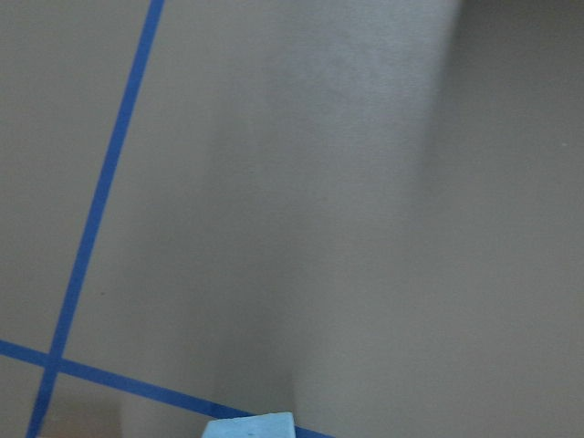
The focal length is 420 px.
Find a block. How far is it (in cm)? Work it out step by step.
Position in the image: (270, 424)
Endpoints: (207, 425), (293, 425)
Size in pixels = 293 - 207 = 86 px
Real size: about 6.0 cm
Depth = focal length * real size / size in pixels = 420 * 6.0 / 86 = 29.3 cm
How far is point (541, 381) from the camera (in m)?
0.292
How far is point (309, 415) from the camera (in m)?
0.294
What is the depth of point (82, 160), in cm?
30.4
